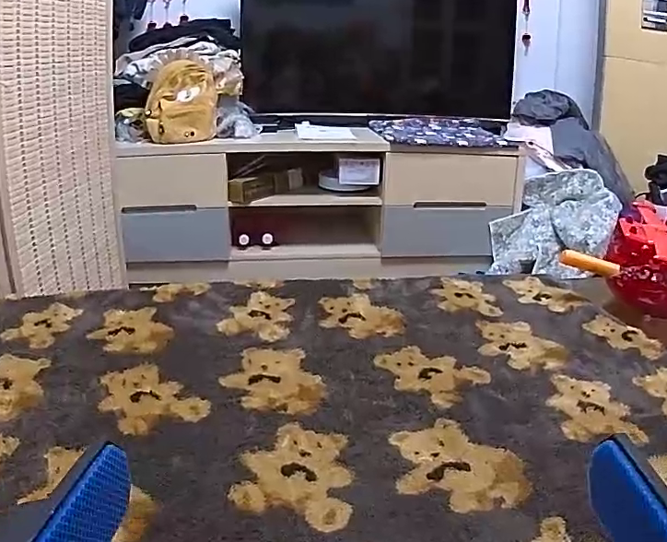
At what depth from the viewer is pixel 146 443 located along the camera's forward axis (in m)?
0.49

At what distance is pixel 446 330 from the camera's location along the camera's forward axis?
2.353 feet

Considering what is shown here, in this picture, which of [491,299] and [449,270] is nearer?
[491,299]

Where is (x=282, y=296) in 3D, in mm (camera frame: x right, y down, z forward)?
(-73, 36, 809)

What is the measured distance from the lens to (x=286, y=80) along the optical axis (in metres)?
2.04

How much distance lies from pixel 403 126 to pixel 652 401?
1616 millimetres

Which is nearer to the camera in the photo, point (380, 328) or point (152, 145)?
point (380, 328)

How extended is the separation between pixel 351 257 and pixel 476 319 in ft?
3.97

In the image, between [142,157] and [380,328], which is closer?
[380,328]

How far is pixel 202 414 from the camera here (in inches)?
21.23

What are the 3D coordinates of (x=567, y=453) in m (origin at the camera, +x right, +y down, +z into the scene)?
(0.214, 0.168, 0.473)

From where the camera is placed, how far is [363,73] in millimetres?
2068

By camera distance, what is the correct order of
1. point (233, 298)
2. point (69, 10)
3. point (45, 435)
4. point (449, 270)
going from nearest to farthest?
point (45, 435)
point (233, 298)
point (69, 10)
point (449, 270)

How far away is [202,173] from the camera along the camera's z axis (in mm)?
1781

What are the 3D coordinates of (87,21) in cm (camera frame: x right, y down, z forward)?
(-55.5, -55.6, 109.9)

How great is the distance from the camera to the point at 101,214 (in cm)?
128.8

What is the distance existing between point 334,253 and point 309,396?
1377 millimetres

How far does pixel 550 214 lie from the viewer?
6.208 ft

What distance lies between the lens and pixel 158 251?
1.84m

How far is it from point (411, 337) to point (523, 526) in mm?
330

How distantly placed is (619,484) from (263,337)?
2.006ft

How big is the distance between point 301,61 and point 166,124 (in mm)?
596

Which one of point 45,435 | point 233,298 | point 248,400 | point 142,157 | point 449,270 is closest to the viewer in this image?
point 45,435
